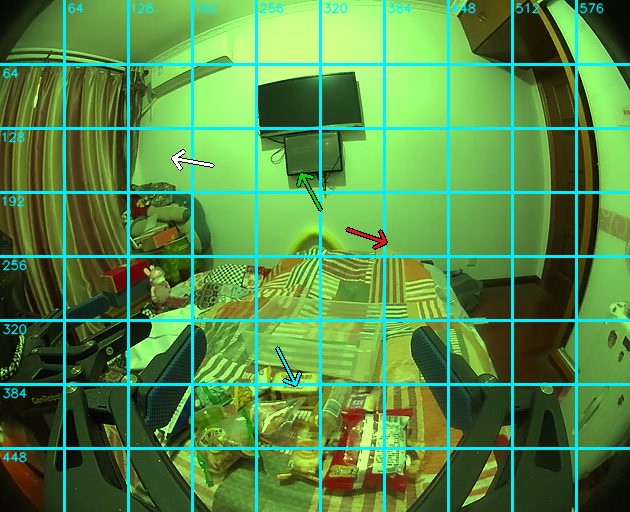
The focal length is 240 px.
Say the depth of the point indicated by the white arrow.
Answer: 5.8 feet
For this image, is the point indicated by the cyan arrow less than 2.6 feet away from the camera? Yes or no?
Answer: yes
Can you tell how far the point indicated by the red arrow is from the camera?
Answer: 5.7 feet
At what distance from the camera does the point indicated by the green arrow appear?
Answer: 5.3 feet
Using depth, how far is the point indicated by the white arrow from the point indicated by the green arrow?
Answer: 3.9 feet
